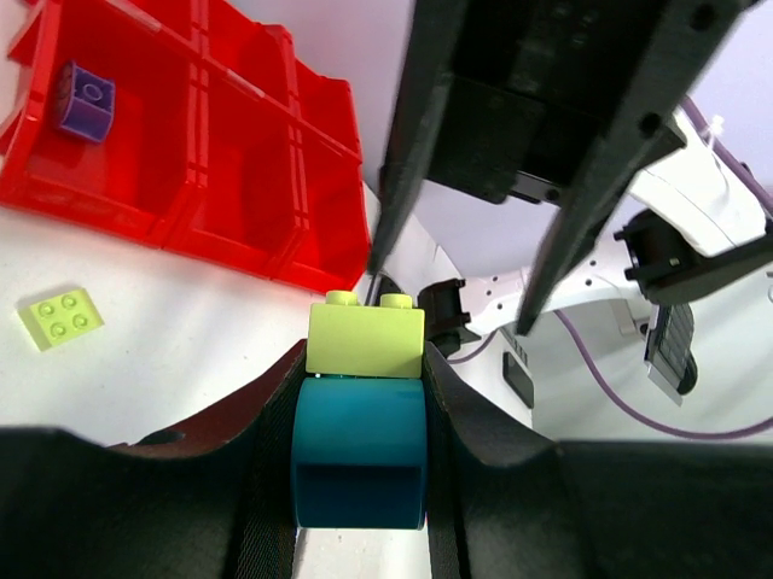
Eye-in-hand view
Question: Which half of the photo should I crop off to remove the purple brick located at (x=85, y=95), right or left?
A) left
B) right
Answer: A

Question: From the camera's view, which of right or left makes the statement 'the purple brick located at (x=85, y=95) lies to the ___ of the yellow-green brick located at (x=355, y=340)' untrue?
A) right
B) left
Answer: A

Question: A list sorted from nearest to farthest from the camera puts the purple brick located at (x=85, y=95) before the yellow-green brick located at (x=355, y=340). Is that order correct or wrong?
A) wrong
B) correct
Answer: A

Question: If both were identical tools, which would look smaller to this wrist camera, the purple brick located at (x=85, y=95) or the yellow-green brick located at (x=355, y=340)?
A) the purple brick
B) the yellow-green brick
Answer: A

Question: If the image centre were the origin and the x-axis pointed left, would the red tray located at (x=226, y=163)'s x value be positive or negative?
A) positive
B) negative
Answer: A

